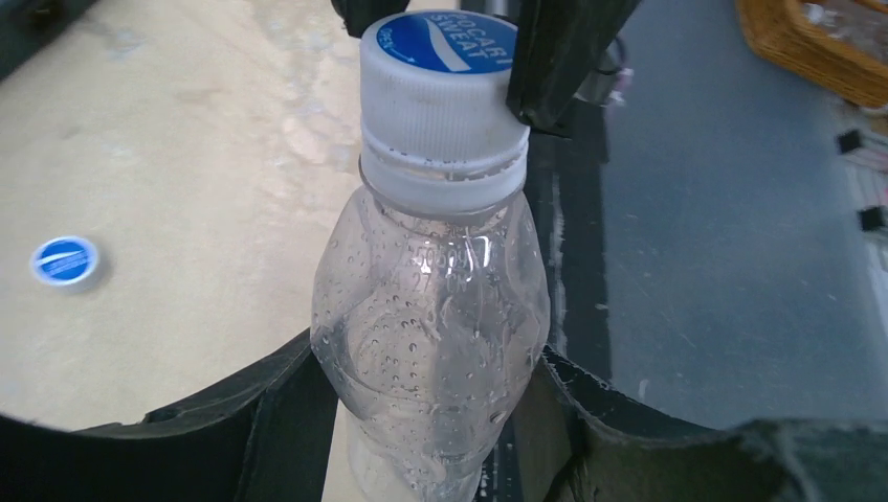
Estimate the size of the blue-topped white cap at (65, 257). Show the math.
True size: about 3.0 cm
Opposite edges: (58, 288), (71, 236)
Size in pixels = sqrt((71 - 58)^2 + (288 - 236)^2) = 54 px
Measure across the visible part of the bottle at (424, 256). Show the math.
True size: about 4.8 cm
Opposite edges: (323, 256), (539, 256)
Size in pixels = 539 - 323 = 216 px
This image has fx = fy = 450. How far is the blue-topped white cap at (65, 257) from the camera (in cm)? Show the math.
Depth = focal length * true size / size in pixels = 450 * 3.0 / 54 = 25.0 cm
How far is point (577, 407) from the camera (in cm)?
7.9
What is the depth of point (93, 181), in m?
0.282
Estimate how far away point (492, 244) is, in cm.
8.8
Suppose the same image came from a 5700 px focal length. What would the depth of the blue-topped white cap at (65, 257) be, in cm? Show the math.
Depth = focal length * true size / size in pixels = 5700 * 3.0 / 54 = 316.7 cm
